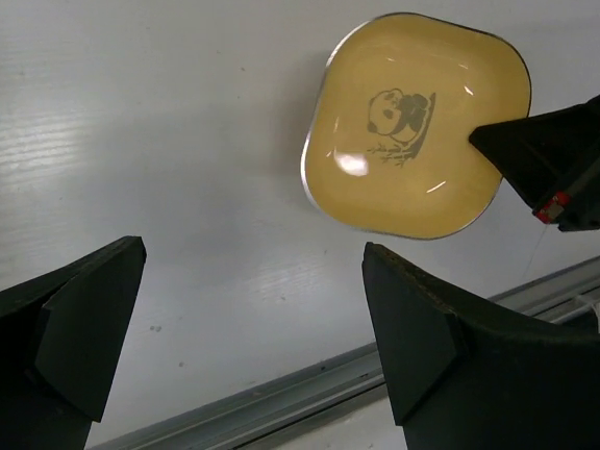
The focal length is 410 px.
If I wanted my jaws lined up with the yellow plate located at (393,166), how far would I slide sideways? From here, 99 millimeters to the right.
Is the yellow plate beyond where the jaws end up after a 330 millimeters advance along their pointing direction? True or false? False.
